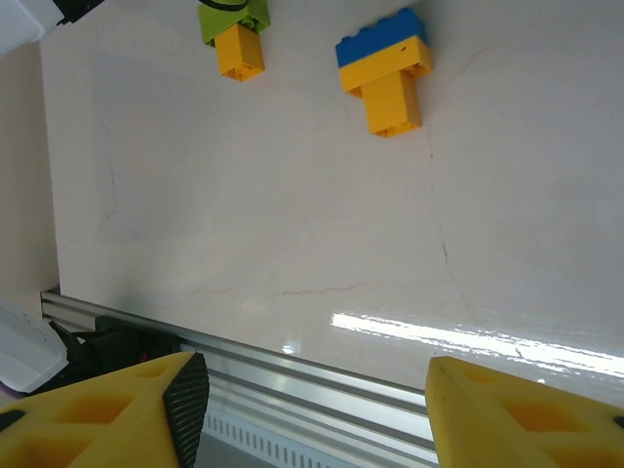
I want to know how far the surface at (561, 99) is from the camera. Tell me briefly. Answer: Estimated at 0.249 m.
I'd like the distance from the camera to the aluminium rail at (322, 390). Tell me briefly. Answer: Approximately 0.381 m.
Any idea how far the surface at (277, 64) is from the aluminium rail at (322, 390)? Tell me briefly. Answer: My estimate is 0.325 m.
